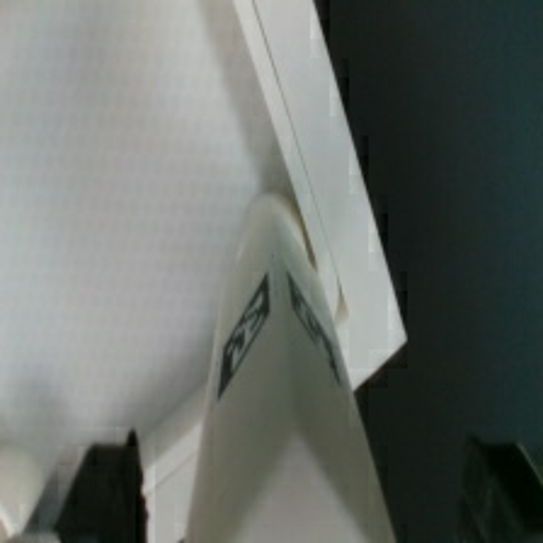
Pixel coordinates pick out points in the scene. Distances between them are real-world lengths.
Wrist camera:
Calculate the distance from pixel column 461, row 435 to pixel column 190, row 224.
17 cm.

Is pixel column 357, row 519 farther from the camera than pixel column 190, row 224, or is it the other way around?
Pixel column 190, row 224.

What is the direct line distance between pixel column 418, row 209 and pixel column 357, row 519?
15 cm.

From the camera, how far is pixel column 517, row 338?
21 cm.

